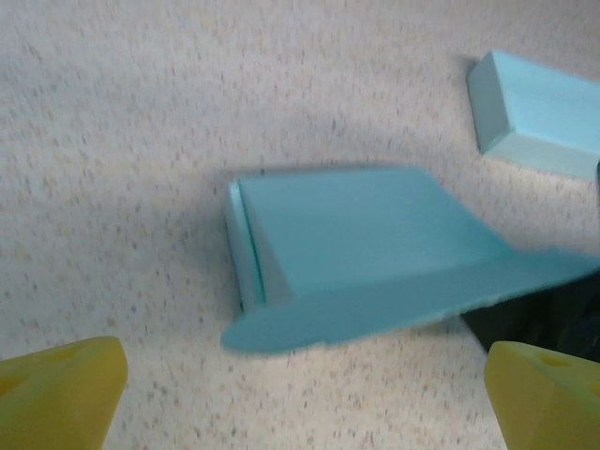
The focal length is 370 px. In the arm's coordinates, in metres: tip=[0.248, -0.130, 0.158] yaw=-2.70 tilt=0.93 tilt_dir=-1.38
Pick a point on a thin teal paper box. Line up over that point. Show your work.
Thin teal paper box: at (536, 112)
Spot straight below the gripper: (228, 374)
Gap right in the picture ≈ 0.269 m
Gap up in the picture ≈ 0.239 m
Picture right, in the arm's axes = (cos(yaw), sin(yaw)) = (cos(-2.70), sin(-2.70)) = (-0.904, -0.427)
Picture up, in the arm's axes = (-sin(yaw), cos(yaw)) = (0.427, -0.904)
Move = gap right · picture right + gap up · picture up = 0.269 · (-0.904, -0.427) + 0.239 · (0.427, -0.904) = (-0.141, -0.331) m
New position = tip + move = (0.248, -0.130) + (-0.141, -0.331) = (0.107, -0.461) m
Distance to move = √((-0.141)² + (-0.331)²) = 0.360 m
Lined up before moving (within 0.02 m)? 0.360 ≥ 0.02, so no
